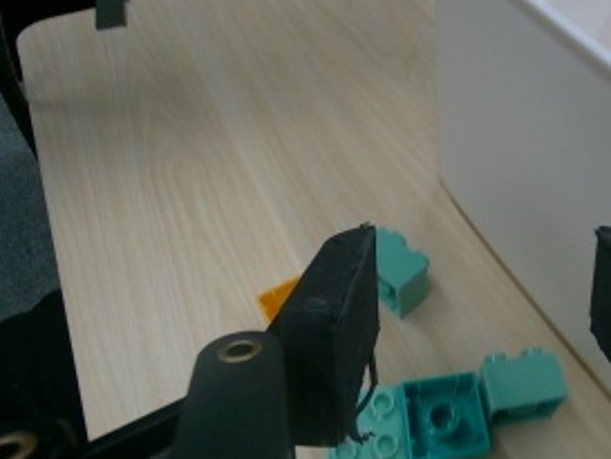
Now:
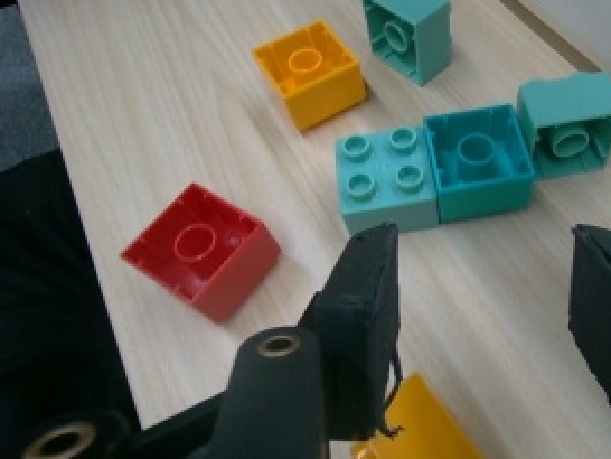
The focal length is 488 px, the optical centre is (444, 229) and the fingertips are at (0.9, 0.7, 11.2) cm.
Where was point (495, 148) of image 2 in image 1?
[459, 415]
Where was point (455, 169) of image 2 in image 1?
[425, 429]
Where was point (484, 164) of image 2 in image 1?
[448, 432]
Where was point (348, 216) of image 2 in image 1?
out of view
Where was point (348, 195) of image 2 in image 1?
out of view
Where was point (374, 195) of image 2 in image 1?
out of view
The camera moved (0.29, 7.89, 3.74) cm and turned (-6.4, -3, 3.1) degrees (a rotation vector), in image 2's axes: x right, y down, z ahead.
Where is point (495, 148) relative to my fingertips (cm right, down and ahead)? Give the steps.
Match in image 1: (459, 415)
Lens distortion: small
With the camera's turn undone = (459, 415) rotated by (6.4, 3, -3.1) degrees = (492, 354)
Disparity in y = 354 - 148 = 206 px
Pixels from centre = 354 - 229 = 125 px
Depth = (focal length × move down - pixels from centre × move ahead) / disparity = (488 × 7.89 - 125 × 3.74) / 206 = (3850.32 - 467.5) / 206 = 3382.82 / 206 = 16.4 cm
Right of the camera = (x - centre x) × depth / focal length = (495 - 444) × 16.4 / 488 = 1.7 cm
Down from the camera = (y - centre y) × depth / focal length = (148 - 229) × 16.4 / 488 = -2.7 cm
From the fingertips = (right, down, depth) - fingertips = (1.7, -2.7, 16.4) - (0.9, 0.7, 11.2) = (0.8, -3.4, 5.2) cm
Between the fingers? no
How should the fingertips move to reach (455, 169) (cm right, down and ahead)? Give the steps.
Match in image 1: (425, 429)
Lens distortion: small
With the camera's turn undone = (425, 429) rotated by (6.4, 3, -3.1) degrees = (460, 368)
Disparity in y = 368 - 169 = 199 px
Pixels from centre = 368 - 229 = 139 px
Depth = (focal length × move down - pixels from centre × move ahead) / disparity = (488 × 7.89 - 139 × 3.74) / 199 = (3850.32 - 519.86) / 199 = 3330.46 / 199 = 16.7 cm
Right of the camera = (x - centre x) × depth / focal length = (455 - 444) × 16.7 / 488 = 0.4 cm
Down from the camera = (y - centre y) × depth / focal length = (169 - 229) × 16.7 / 488 = -2.1 cm
From the fingertips = (right, down, depth) - fingertips = (0.4, -2.1, 16.7) - (0.9, 0.7, 11.2) = (-0.5, -2.8, 5.5) cm
Between the fingers? no
